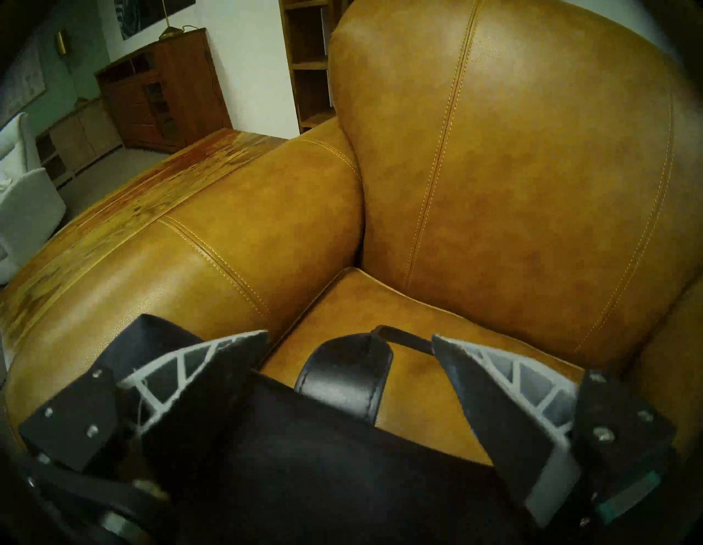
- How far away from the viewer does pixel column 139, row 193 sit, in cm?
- 82.9 cm
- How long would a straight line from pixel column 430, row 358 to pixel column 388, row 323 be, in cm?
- 8.1 cm
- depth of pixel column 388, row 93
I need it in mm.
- 372 mm
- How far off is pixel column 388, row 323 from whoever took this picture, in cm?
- 39.7 cm
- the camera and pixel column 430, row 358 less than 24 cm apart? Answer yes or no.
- no
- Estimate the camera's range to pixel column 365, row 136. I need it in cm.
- 42.7 cm
